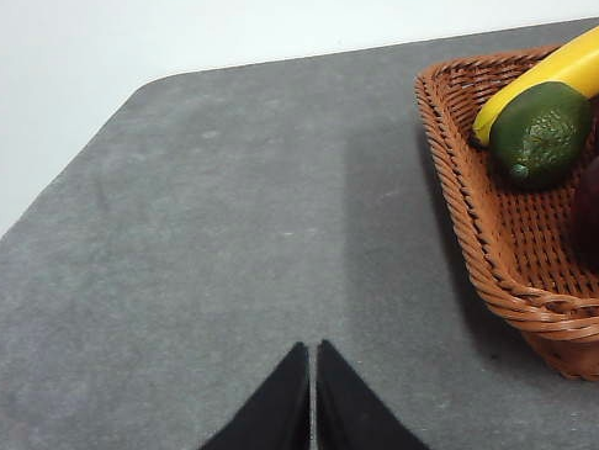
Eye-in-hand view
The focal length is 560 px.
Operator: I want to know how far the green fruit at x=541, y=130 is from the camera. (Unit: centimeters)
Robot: About 32.9 centimeters.
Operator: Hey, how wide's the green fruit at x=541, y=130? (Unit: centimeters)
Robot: My estimate is 5.3 centimeters.
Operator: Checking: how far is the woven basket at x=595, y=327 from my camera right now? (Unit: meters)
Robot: I'd estimate 0.196 meters.
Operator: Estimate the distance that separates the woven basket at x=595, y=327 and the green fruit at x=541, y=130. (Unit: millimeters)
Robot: approx 165 millimeters
